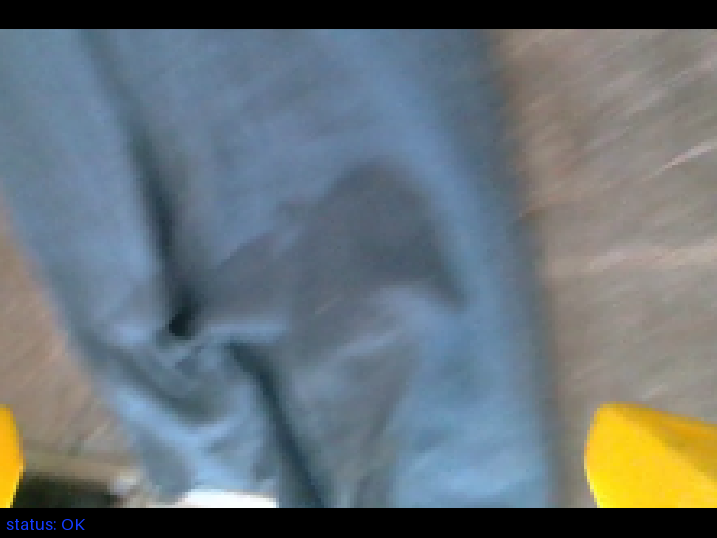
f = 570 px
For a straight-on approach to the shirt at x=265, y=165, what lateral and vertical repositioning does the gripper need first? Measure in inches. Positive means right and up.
[-0.5, 0.1]
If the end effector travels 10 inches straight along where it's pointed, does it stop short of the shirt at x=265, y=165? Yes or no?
No
